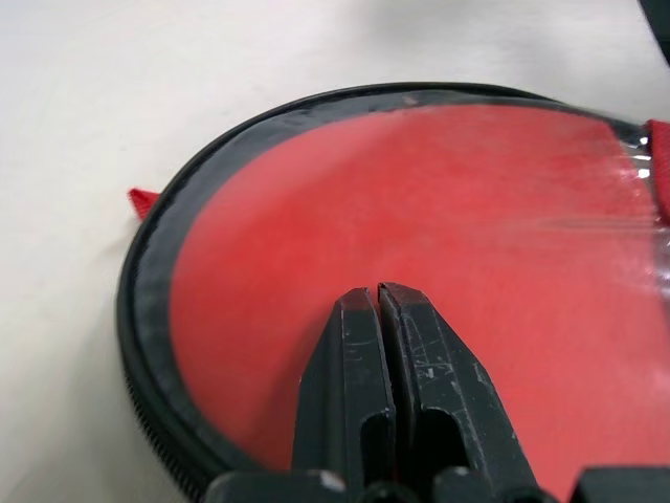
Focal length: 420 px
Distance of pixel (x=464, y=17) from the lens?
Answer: 0.242 m
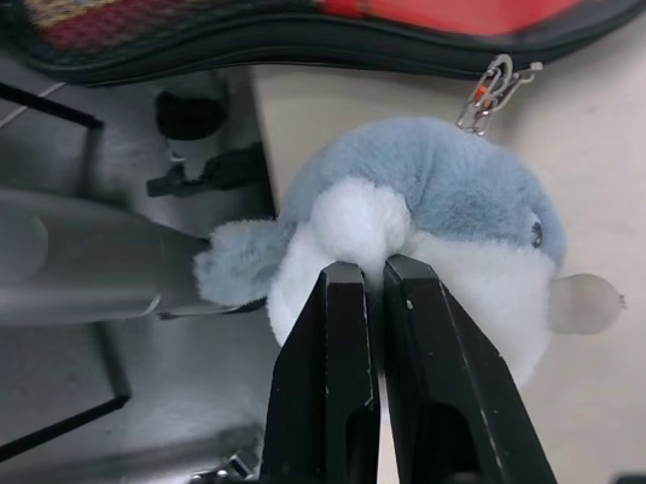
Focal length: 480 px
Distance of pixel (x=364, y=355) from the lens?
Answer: 0.068 m
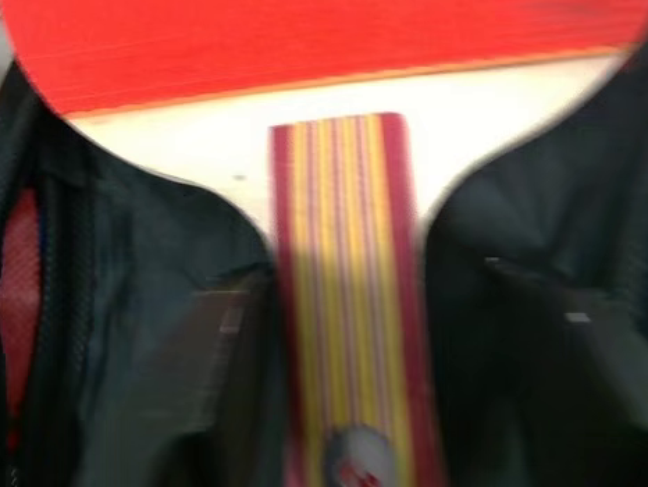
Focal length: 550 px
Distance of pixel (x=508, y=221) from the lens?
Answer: 0.111 m
